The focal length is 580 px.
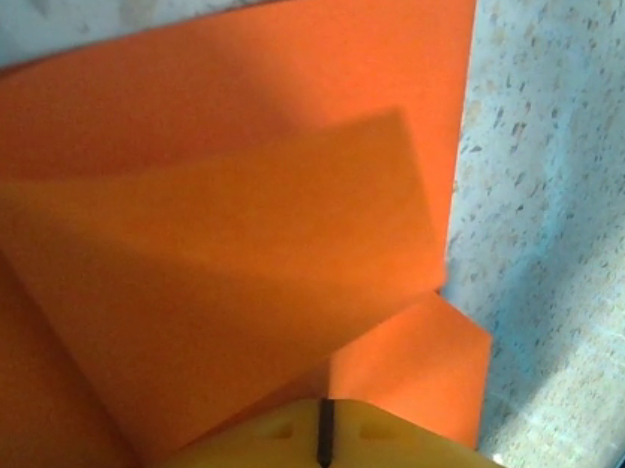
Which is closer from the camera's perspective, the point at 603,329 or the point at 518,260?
the point at 518,260

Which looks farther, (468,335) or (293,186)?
(468,335)

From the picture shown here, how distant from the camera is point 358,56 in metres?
0.067

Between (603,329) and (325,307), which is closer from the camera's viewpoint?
(325,307)

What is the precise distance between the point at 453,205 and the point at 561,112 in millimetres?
37

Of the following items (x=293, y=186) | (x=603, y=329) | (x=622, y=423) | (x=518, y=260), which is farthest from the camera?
(x=622, y=423)

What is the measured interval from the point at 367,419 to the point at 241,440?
18 mm

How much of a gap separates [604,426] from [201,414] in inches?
11.82

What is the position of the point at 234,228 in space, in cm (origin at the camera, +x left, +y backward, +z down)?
(0.9, -6.5, -0.1)

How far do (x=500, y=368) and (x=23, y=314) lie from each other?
12.7 centimetres

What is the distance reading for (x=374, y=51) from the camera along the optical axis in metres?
0.068

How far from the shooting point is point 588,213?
0.506 feet

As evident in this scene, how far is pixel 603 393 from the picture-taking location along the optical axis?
27.0 cm

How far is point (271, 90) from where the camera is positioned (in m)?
0.061

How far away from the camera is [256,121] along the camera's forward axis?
0.061m

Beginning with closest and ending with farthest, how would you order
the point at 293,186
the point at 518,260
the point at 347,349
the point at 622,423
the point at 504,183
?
1. the point at 293,186
2. the point at 347,349
3. the point at 504,183
4. the point at 518,260
5. the point at 622,423

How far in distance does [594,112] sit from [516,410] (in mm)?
94

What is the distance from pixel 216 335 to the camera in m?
0.069

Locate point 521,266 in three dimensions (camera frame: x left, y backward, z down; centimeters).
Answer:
(-4.8, -13.5, 0.8)

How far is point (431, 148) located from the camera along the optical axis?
0.275 ft

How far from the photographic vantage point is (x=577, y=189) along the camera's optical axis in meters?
0.142

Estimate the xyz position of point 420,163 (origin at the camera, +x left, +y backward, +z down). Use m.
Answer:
(-0.016, -0.084, -0.010)

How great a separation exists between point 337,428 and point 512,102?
0.208 feet
